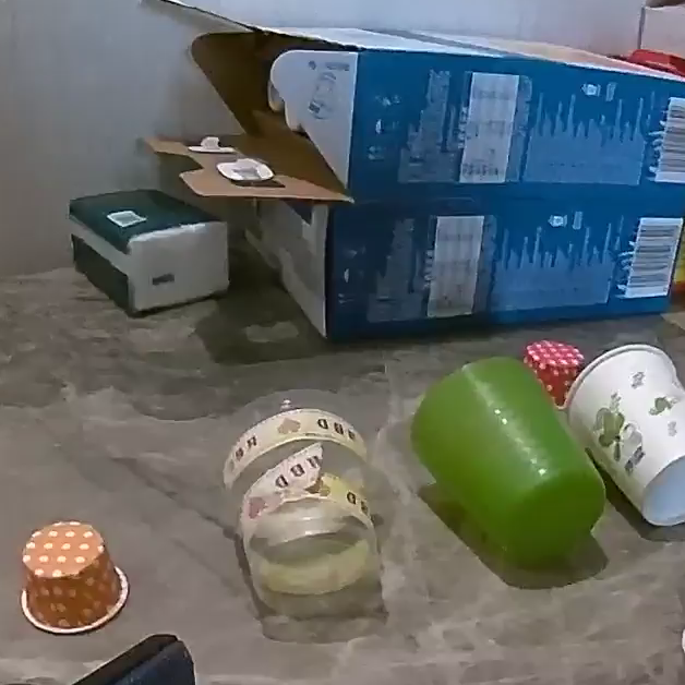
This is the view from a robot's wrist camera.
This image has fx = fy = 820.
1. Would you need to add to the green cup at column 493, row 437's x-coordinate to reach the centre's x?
No.
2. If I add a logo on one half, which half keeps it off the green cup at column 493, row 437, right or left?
Left.
